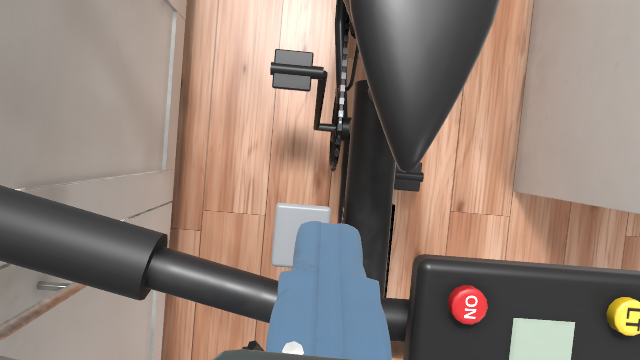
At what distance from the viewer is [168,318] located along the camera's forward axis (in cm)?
120.2

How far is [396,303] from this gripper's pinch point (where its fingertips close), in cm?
8.1

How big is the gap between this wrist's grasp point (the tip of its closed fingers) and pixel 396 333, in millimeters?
84

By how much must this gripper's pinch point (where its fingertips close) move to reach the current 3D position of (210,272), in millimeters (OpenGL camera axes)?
(-54, -21, -53)

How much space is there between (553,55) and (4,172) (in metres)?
1.092

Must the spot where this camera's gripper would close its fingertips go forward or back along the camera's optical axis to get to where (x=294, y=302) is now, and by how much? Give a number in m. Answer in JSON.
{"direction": "back", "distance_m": 0.054}

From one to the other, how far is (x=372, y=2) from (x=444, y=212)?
2.773 feet

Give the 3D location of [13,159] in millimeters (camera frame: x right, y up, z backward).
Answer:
(-301, 20, -457)

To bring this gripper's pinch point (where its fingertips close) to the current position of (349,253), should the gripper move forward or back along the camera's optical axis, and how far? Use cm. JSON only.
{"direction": "back", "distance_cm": 2.5}

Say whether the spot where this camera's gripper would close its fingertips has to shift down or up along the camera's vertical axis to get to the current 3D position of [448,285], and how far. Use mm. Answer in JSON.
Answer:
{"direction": "down", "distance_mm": 23}

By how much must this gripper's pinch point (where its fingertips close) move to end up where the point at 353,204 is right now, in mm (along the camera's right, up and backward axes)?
(48, -14, -543)

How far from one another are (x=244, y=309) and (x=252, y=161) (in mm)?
983

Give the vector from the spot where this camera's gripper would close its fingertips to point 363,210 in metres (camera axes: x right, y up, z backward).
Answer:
(0.063, -0.023, -0.534)

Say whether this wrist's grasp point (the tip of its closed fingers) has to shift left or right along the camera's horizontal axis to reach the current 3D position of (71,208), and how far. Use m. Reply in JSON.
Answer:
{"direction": "left", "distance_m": 0.121}

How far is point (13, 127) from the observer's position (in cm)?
45.3

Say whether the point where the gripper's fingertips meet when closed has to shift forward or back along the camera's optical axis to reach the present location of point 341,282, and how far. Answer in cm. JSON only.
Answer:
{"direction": "back", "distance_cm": 4.3}

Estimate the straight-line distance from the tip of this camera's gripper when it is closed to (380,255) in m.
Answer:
0.555

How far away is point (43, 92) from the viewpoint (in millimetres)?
500

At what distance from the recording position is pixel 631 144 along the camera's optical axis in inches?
31.53

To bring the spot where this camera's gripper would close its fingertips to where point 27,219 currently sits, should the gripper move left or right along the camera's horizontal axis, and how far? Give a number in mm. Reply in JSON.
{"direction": "left", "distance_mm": 134}
